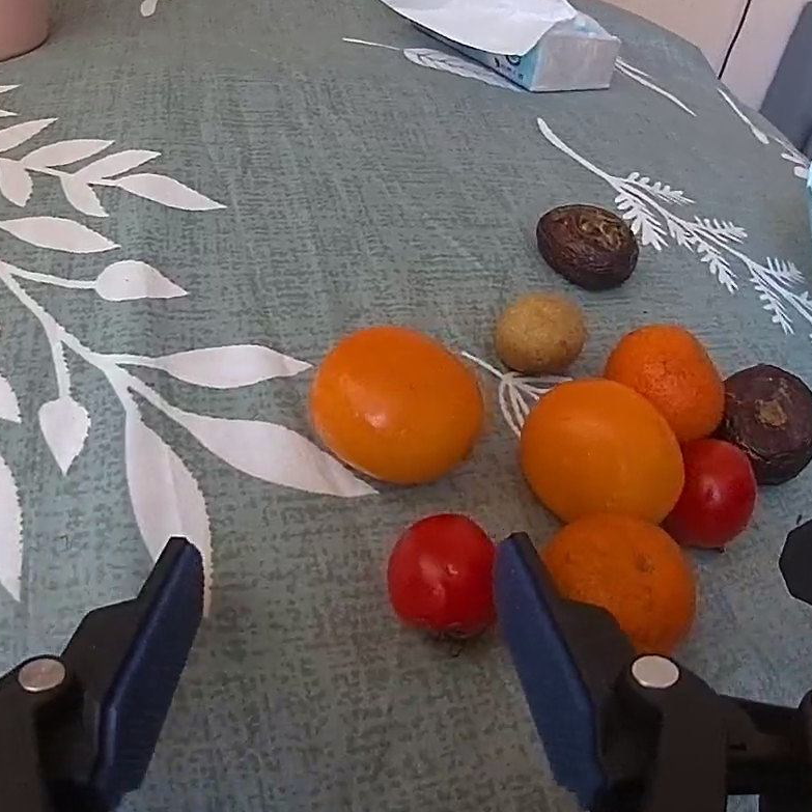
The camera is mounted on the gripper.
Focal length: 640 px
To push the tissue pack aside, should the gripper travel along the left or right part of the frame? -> right
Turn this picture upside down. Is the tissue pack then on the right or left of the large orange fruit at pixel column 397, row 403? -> left
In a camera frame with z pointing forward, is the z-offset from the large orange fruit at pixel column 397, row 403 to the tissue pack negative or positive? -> positive
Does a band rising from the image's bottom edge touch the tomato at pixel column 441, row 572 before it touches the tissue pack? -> yes
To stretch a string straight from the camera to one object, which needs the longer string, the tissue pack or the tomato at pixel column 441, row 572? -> the tissue pack
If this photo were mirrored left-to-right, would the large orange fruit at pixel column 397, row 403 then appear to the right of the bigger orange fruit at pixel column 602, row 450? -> yes
